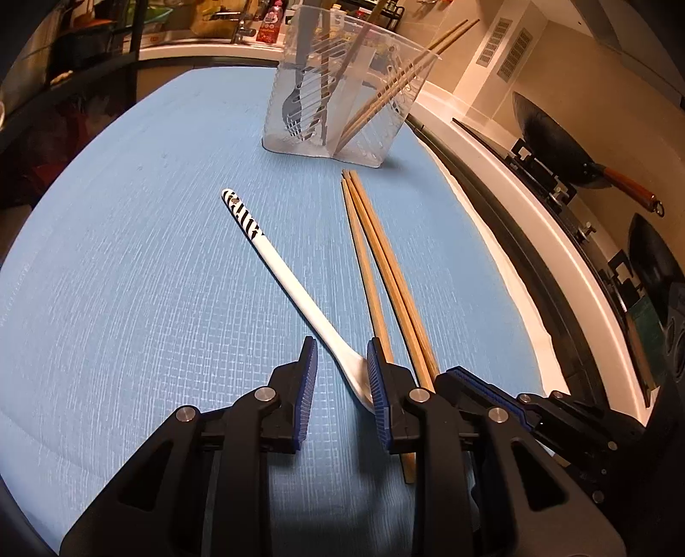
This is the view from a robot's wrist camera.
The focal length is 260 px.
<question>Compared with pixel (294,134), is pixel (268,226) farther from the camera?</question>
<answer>no</answer>
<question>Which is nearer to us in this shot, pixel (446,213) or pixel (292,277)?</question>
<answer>pixel (292,277)</answer>
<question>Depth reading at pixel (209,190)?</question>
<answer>around 0.176 meters</answer>
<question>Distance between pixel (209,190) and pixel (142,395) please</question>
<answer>around 0.152 meters</answer>
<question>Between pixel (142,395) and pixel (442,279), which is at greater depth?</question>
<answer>pixel (442,279)</answer>
